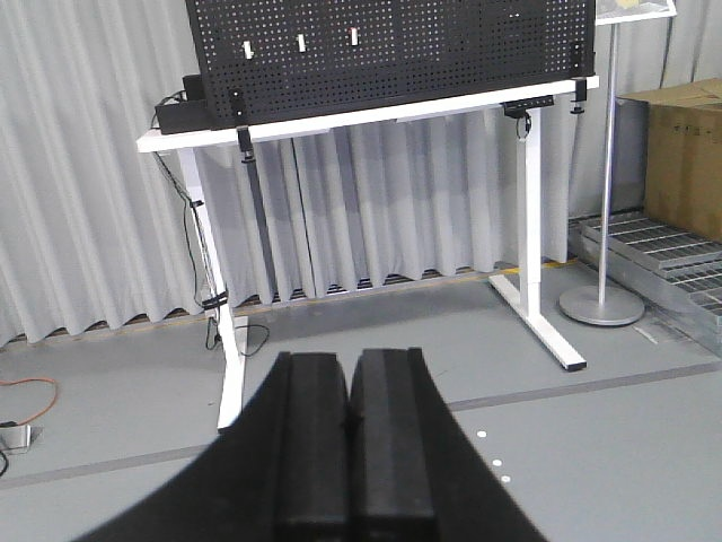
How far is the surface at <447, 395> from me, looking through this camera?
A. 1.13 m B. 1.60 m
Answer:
B. 1.60 m
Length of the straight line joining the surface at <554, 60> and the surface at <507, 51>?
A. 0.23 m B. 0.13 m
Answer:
B. 0.13 m
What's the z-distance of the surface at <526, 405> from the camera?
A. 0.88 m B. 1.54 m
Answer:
B. 1.54 m
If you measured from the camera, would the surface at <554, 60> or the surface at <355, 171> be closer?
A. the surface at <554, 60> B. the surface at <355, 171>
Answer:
A. the surface at <554, 60>
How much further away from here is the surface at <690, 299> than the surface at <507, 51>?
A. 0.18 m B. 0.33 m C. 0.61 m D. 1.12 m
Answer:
B. 0.33 m
